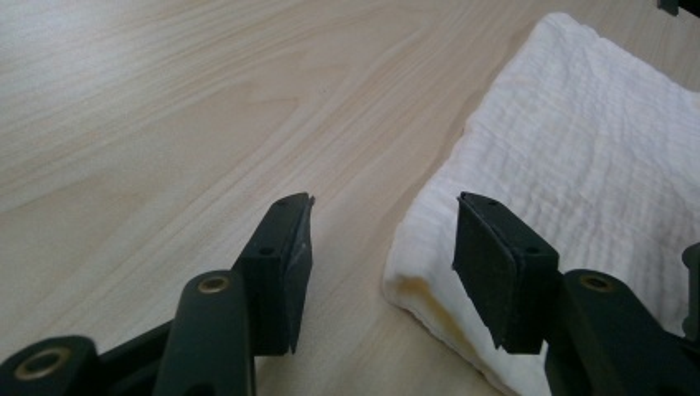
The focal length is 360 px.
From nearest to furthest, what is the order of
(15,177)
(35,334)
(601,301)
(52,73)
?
(601,301), (35,334), (15,177), (52,73)

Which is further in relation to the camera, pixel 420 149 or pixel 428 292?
pixel 420 149

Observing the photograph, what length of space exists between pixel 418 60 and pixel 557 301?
7.06 inches

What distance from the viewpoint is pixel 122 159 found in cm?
13.6

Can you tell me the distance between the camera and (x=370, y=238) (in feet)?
0.48

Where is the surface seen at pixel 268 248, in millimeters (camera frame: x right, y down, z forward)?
(-17, 11, 76)

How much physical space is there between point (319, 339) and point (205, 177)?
0.248ft

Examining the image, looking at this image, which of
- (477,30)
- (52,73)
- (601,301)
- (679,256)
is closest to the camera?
(601,301)

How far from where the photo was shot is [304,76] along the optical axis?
0.18 meters

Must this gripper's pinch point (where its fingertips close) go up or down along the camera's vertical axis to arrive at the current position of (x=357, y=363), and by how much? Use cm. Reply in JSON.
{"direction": "down", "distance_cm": 4.8}

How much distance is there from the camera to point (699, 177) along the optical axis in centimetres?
22.2

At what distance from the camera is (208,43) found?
0.590 feet

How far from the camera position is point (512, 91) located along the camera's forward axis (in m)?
0.22

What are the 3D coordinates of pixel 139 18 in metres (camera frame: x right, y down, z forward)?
(-0.105, -0.090, 0.178)

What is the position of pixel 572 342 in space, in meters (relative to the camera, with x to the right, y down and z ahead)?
(0.039, 0.026, 0.063)

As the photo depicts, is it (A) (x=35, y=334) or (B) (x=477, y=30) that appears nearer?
(A) (x=35, y=334)

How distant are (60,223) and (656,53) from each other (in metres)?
0.43

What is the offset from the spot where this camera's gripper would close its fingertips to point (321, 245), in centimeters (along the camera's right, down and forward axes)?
(-2.1, 1.1, 2.4)

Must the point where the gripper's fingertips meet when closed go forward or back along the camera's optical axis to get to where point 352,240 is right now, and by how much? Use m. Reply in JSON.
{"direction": "forward", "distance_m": 0.029}

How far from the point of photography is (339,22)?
217mm

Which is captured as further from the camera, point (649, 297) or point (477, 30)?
point (477, 30)

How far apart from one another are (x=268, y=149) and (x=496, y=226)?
10.4 centimetres

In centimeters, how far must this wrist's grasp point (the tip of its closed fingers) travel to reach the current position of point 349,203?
3.9

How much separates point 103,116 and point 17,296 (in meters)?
0.07

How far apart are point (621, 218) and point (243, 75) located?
207mm

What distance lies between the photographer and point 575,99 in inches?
9.20

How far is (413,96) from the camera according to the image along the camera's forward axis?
19.7 centimetres
